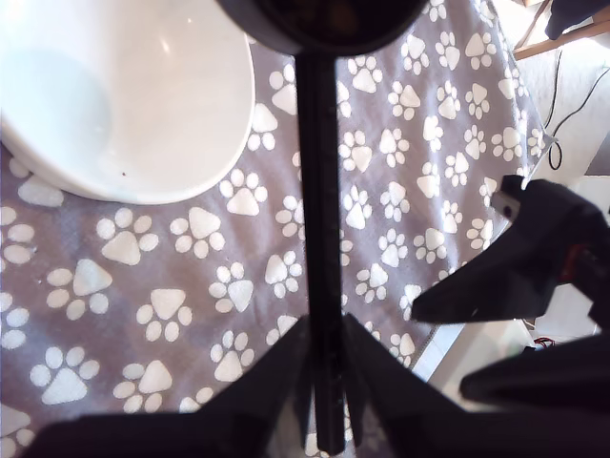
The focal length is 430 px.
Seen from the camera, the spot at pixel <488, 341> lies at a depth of 426 millimetres.
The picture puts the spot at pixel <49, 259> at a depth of 228 millimetres.
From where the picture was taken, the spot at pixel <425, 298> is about 166 millimetres away.
